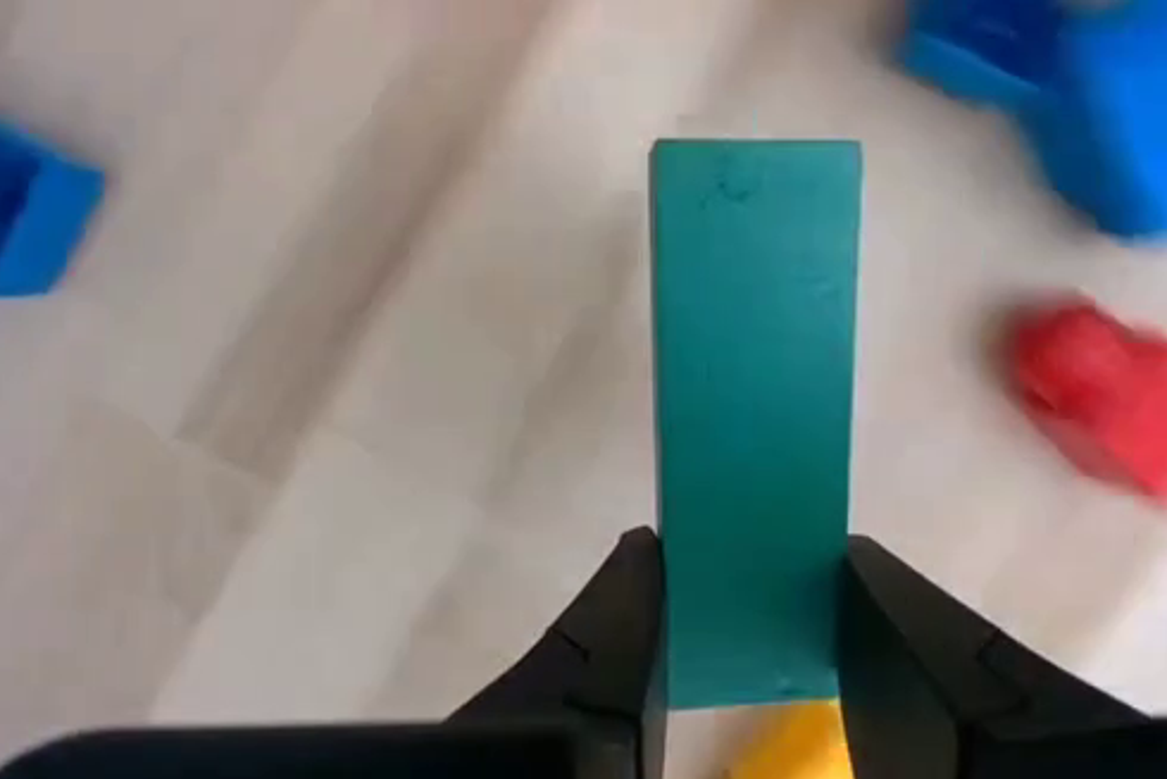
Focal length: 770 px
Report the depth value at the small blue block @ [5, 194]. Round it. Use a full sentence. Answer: In this image, the depth of the small blue block @ [5, 194] is roughly 6 inches.
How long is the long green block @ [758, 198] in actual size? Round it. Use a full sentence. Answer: Judging from the image, the long green block @ [758, 198] is about 3 inches long.
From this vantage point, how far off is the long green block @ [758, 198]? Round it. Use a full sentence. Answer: From the viewpoint of this photo, the long green block @ [758, 198] is 3 inches away.
